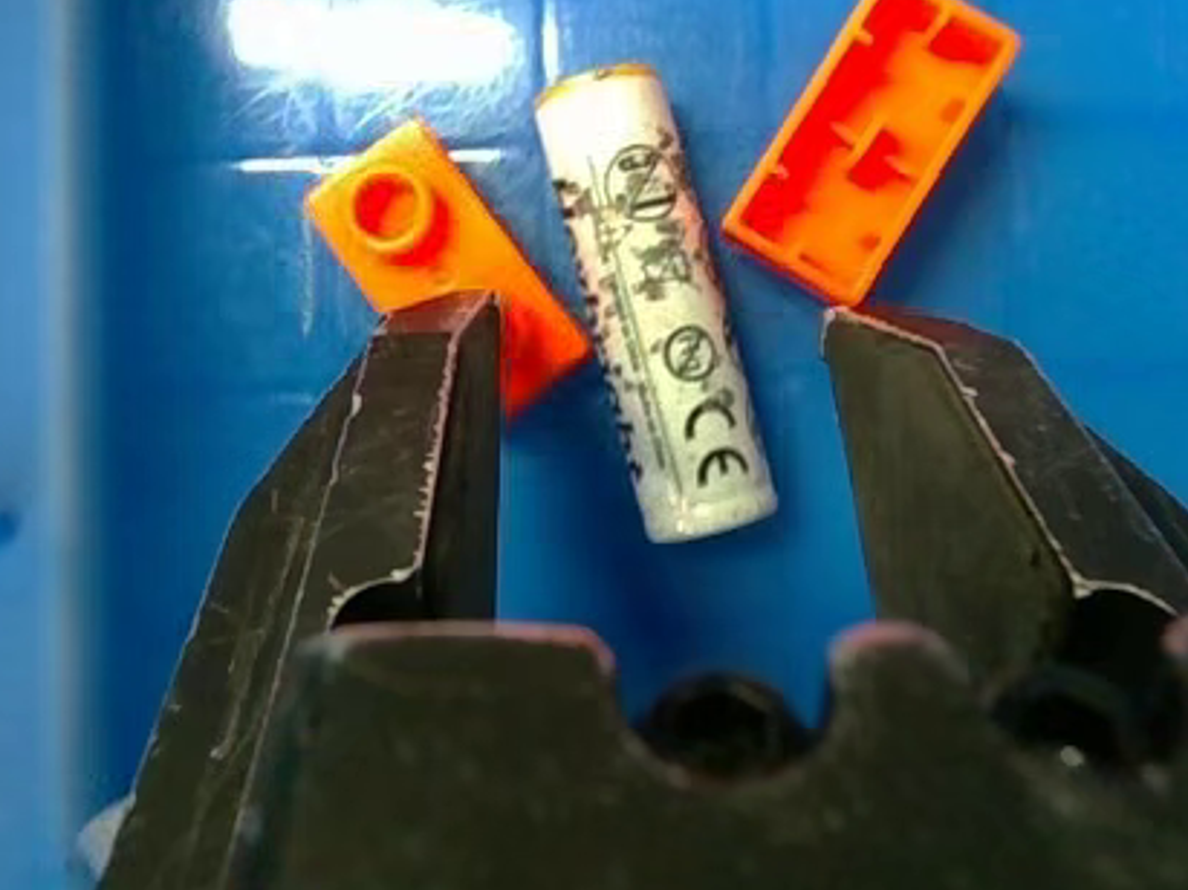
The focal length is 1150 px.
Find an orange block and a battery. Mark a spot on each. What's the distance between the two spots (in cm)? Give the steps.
Orange block: pixel (917, 65), depth ≈ 11.7 cm
Battery: pixel (608, 125), depth ≈ 11.7 cm
Difference across the image ≈ 3.2 cm
Depth difference = 11.7 - 11.7 = 0.0 cm
Straight-line distance = √(difference across the image² + depth difference²) = √(3.2² + 0.0²) = 3.2 cm
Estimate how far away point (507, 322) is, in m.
0.120
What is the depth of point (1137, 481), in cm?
7.7
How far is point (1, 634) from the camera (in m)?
0.121
